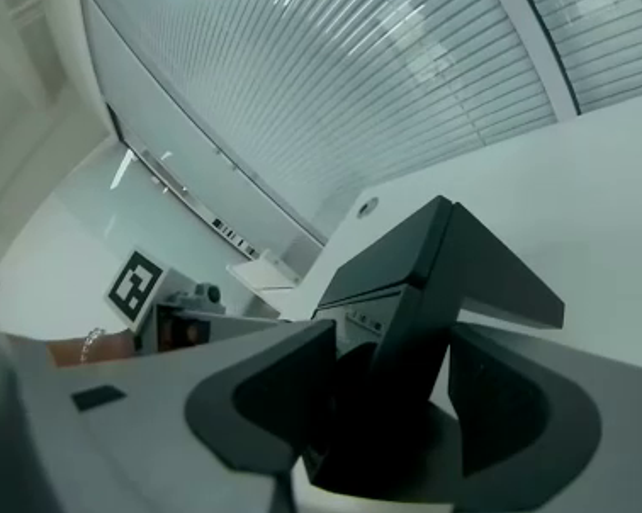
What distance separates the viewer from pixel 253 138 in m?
0.865

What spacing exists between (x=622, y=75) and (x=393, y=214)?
0.469 metres

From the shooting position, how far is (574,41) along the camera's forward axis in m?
0.156

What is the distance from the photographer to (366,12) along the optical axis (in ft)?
1.052

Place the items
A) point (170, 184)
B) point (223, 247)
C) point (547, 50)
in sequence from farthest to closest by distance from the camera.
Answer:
point (223, 247), point (170, 184), point (547, 50)

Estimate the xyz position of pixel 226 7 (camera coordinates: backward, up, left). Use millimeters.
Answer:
(-462, 572, 279)

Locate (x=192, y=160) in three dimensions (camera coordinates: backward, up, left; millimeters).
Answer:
(-1381, 498, 739)

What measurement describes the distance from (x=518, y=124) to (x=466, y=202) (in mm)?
200

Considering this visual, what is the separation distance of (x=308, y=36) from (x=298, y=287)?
55.7 centimetres

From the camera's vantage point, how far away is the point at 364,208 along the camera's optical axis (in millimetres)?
607

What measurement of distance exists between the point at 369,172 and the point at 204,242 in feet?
9.118

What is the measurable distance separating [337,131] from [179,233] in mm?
2845

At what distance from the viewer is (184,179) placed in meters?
1.828

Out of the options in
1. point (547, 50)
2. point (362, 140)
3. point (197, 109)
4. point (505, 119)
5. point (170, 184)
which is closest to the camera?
point (547, 50)

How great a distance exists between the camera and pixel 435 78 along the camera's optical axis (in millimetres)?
353

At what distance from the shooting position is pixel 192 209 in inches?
114.25

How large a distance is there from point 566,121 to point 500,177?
0.479 feet

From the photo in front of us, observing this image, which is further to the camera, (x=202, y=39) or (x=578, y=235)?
(x=202, y=39)

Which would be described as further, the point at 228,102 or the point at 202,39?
the point at 228,102

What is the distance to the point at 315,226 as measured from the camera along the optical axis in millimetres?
1165

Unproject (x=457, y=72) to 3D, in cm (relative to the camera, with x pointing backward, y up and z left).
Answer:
(-31.7, 31.1, -21.6)

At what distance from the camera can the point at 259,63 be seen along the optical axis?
0.562 m

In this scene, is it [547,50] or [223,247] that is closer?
[547,50]
